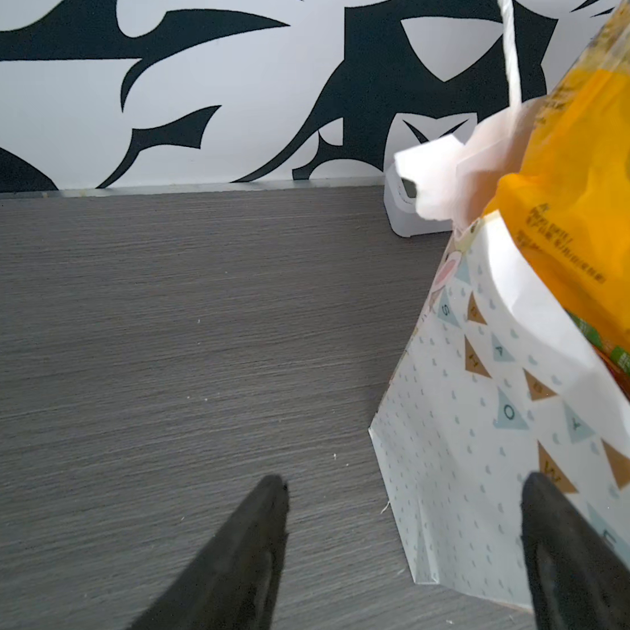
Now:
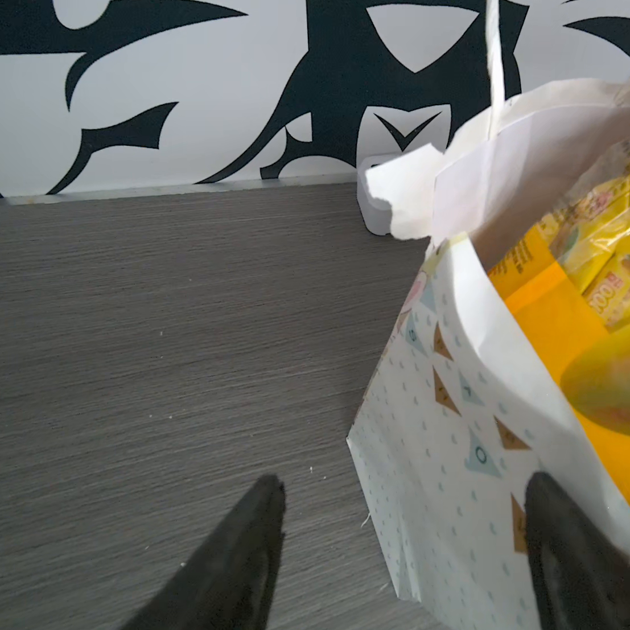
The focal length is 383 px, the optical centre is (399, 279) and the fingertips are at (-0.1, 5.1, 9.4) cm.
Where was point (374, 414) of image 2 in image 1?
[400, 396]
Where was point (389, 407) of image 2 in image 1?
[418, 384]
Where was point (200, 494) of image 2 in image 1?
[231, 472]
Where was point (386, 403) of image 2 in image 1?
[415, 381]
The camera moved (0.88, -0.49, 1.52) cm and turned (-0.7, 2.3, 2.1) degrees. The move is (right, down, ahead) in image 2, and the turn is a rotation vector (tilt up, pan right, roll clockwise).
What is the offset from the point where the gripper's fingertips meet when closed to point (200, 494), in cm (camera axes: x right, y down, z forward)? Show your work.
Same point in image 1: (231, 472)
Lens distortion: small
Without the rotation = (231, 472) rotated by (0.7, -2.3, -2.1) degrees = (221, 476)
Parallax in x = 221 - 200 = 21 px
Pixels from centre = 221 - 399 = -178 px
Depth = (focal length * move right - pixels from centre * move ahead) / parallax = (383 * 0.88 - (-178) * 1.52) / 21 = (337.04 - (-270.56)) / 21 = 607.6 / 21 = 28.9 cm
Right of the camera ≈ -15.1 cm
Down from the camera ≈ 15.2 cm
From the fingertips = (right, down, depth) - fingertips = (-15.1, 15.2, 28.9) - (-0.1, 5.1, 9.4) = (-15.0, 10.1, 19.5) cm
Between the fingers? no
